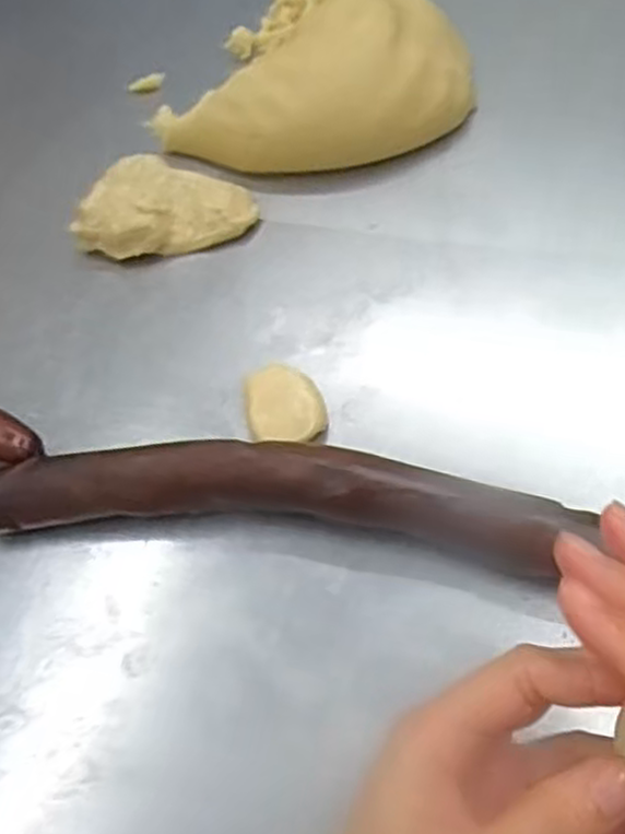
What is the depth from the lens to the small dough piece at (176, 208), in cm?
54.3
